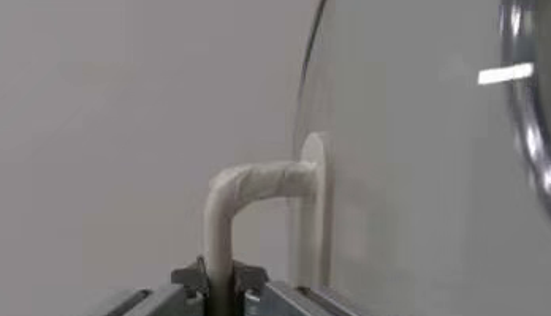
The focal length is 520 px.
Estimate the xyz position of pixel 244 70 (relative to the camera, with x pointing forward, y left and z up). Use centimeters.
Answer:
(56.9, 3.6, 9.5)

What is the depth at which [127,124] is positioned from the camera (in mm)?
544

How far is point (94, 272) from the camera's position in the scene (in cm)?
52.3

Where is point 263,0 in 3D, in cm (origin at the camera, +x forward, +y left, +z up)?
(57.8, 1.5, 17.3)

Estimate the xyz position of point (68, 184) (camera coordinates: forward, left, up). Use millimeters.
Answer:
(528, 220, -28)

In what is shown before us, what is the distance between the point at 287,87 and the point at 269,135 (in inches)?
2.16

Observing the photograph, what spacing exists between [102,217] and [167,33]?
8.32 inches

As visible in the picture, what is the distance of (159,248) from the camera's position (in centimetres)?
53.7

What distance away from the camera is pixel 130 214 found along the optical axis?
1.756ft

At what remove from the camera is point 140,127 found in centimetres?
54.5

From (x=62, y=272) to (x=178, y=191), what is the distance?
148 millimetres

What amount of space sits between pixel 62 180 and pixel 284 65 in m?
0.269

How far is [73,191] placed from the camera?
52.8 cm

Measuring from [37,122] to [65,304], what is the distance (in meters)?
0.195

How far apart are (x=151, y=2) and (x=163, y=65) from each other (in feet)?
0.241

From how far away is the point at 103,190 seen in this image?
20.99 inches

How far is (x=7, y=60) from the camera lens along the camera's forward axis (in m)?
0.527

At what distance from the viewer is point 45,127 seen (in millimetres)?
529
